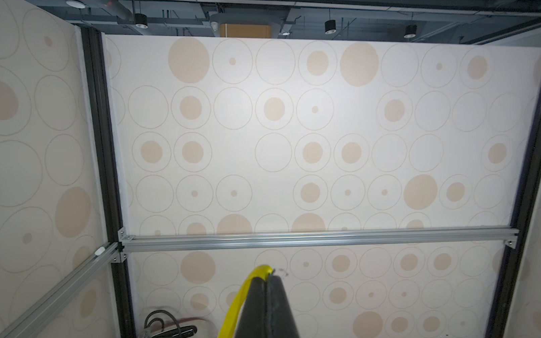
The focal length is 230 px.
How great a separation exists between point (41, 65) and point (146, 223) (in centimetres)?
41.5

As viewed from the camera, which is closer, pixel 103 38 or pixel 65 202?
pixel 65 202

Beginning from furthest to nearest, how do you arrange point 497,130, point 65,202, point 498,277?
point 498,277, point 497,130, point 65,202

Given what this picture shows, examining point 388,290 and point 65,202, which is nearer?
point 65,202

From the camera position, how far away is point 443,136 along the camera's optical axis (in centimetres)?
65.0

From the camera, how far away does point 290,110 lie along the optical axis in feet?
1.992

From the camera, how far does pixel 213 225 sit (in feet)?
2.198

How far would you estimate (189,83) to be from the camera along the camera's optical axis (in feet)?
1.883

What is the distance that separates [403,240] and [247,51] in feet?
2.241

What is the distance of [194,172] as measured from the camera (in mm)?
629

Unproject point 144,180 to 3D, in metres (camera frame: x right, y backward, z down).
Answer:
(-0.351, -0.623, 0.030)

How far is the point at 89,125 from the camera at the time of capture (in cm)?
54.5

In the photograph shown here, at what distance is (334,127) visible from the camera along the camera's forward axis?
62.5 cm

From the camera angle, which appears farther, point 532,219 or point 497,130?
point 532,219

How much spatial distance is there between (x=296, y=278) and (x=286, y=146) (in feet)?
1.312

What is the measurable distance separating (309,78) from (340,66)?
85 mm

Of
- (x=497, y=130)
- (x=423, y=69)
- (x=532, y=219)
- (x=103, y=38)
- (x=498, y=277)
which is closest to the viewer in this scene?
(x=103, y=38)

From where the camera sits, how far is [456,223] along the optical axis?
72.5 cm

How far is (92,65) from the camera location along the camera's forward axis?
0.525m

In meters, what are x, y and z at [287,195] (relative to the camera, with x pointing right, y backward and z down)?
(0.048, -0.666, 0.071)

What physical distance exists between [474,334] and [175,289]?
1.035m

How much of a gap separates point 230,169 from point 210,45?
1.008 feet

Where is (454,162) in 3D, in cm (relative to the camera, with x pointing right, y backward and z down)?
(53.7, -67.2, -1.9)
